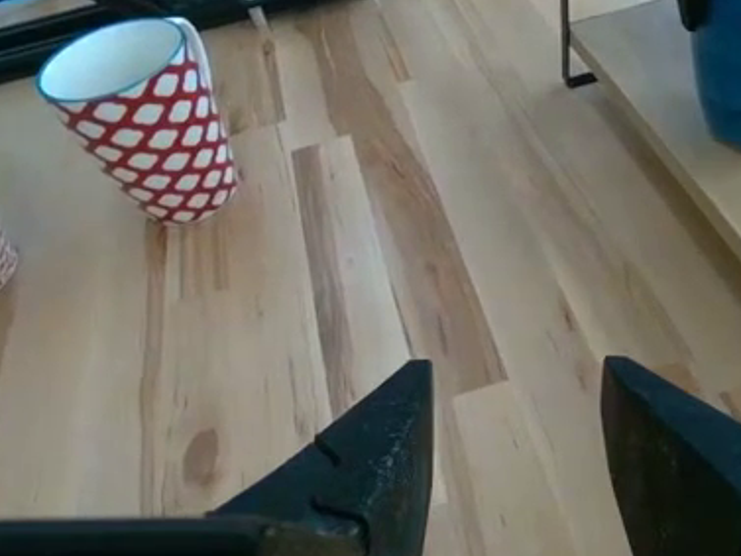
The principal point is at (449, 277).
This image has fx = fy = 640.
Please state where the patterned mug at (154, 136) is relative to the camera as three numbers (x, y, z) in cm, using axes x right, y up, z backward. (-17.3, 7.9, -35.9)
